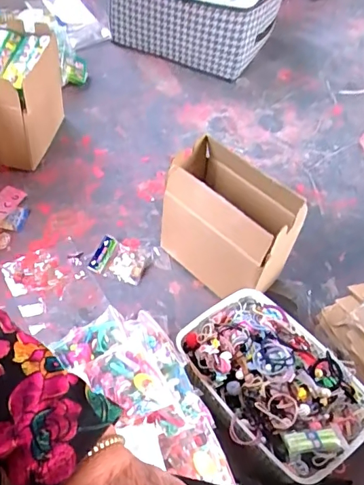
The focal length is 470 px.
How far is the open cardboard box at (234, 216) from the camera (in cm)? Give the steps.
Opposite edges: (165, 181), (287, 260)
Real size ≈ 26.6 cm
Size in pixels = √((287 - 165)² + (260 - 181)²) = 145 px
Depth = focal length × real size / size in pixels = 470 × 26.6 / 145 = 86.2 cm
